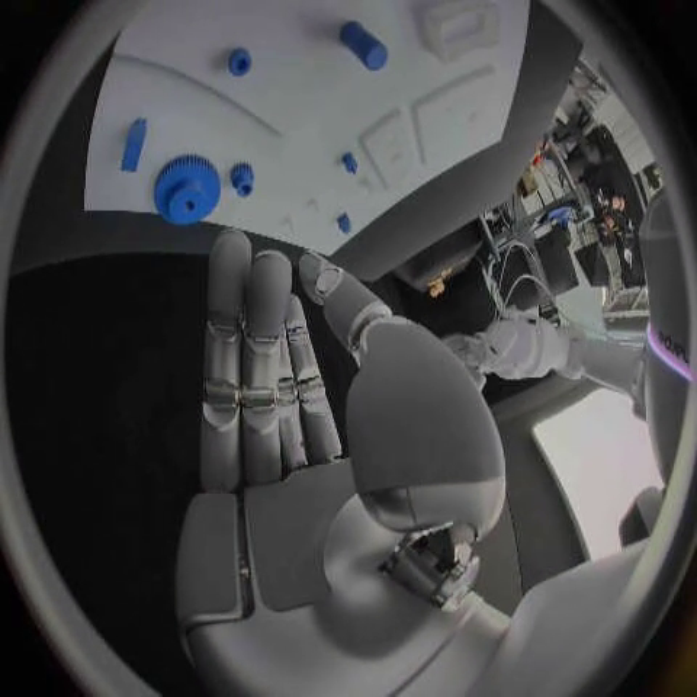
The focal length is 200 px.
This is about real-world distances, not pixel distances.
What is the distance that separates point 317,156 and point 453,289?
2825 mm

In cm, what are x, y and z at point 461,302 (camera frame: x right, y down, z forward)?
(167.1, -51.7, 243.4)

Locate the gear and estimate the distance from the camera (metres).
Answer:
[186,190], 0.106 metres

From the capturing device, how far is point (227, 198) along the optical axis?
16.0cm

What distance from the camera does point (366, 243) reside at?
438 mm

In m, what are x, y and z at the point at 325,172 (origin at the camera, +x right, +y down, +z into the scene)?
(-0.020, -0.165, 0.193)

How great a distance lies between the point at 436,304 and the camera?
2576 millimetres

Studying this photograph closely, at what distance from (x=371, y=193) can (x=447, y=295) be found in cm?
269.1

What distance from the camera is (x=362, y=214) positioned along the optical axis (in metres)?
0.306

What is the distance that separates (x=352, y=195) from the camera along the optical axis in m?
0.251

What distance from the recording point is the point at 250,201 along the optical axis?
18.0 cm

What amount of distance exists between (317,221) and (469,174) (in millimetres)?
319

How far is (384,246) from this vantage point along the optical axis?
495mm

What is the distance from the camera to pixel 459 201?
0.384 meters

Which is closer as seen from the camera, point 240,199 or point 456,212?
point 240,199

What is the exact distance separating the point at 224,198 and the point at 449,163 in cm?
33.1

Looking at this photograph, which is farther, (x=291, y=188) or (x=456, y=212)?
(x=456, y=212)

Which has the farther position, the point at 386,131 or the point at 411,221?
the point at 411,221
